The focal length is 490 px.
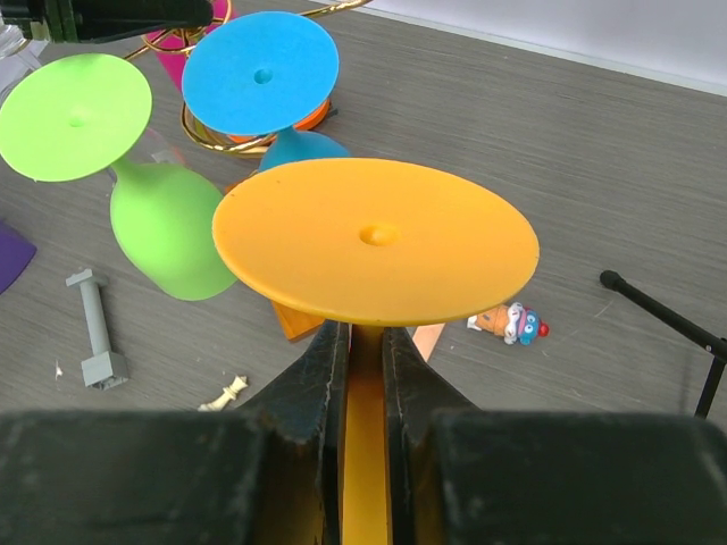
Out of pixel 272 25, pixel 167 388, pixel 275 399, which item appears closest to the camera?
pixel 275 399

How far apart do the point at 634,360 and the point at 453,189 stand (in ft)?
1.482

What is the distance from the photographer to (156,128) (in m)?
0.676

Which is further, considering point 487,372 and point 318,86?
point 487,372

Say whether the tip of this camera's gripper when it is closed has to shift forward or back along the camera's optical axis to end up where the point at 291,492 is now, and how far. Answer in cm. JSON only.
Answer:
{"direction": "back", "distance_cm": 10.2}

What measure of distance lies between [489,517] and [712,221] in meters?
0.635

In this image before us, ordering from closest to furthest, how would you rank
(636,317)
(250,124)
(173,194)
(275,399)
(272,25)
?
(275,399)
(250,124)
(272,25)
(173,194)
(636,317)

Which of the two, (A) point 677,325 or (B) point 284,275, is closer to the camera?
(B) point 284,275

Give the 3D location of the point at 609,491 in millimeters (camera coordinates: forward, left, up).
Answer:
(31, -16, -14)

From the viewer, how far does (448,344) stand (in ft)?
1.715

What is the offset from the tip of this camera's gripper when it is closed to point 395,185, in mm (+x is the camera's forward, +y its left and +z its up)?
(-14, -8, 41)

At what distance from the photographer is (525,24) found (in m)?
0.640

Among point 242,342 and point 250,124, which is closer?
point 250,124

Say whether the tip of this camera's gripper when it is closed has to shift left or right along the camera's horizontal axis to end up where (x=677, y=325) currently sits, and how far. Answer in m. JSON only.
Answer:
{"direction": "right", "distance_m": 0.265}

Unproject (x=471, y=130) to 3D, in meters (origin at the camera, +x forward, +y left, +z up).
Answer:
(0.612, -0.136, 0.179)

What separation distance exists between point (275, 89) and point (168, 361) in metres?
0.415

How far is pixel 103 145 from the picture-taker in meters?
0.235

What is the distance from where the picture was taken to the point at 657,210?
21.44 inches

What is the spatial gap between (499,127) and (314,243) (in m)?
0.560

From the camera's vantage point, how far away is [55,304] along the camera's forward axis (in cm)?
60.1

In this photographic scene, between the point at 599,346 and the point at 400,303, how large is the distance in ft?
1.565

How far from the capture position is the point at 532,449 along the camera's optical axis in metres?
0.033

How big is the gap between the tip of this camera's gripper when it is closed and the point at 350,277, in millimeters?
52

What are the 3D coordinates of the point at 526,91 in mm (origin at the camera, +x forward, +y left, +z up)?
(623, -210, 233)

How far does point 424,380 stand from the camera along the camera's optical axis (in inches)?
3.68

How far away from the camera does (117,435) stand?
34 mm

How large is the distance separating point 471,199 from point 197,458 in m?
0.111
